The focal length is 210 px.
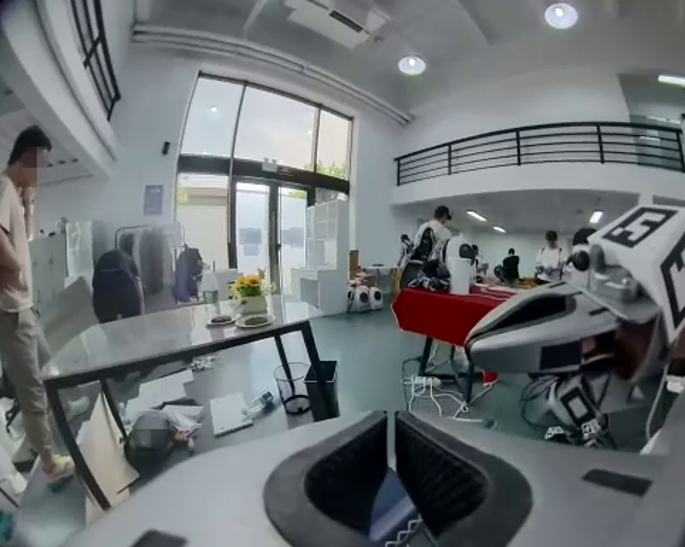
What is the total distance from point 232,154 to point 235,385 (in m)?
3.94

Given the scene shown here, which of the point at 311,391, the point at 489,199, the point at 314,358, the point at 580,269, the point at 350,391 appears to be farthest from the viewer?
the point at 489,199

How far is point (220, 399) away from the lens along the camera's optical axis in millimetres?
1360

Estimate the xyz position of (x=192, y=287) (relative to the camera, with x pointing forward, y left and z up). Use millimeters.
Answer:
(3077, 2295, -157)

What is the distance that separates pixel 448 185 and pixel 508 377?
4.21 metres

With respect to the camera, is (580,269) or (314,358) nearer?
(580,269)

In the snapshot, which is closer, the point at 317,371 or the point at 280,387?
the point at 317,371

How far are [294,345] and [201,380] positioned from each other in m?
1.06

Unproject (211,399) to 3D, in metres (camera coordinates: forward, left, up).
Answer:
(1.352, 1.013, -0.882)

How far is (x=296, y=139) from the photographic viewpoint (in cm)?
441.4

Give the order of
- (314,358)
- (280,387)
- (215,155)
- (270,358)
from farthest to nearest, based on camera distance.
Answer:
(215,155) > (270,358) > (280,387) > (314,358)

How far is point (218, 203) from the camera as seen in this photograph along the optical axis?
12.395ft

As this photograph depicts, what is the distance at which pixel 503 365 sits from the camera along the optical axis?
100 mm

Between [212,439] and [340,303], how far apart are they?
114.59 inches

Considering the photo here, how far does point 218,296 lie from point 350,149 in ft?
17.31

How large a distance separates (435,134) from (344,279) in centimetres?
424.8

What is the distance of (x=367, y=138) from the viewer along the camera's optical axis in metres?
5.05

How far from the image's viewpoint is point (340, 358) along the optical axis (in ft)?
6.69

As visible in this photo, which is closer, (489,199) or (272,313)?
(272,313)

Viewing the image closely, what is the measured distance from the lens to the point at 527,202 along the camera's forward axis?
137.04 inches

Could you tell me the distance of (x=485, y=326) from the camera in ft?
0.48

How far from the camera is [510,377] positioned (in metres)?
1.33

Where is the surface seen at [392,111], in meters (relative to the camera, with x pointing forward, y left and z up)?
(4.928, -1.113, 4.291)
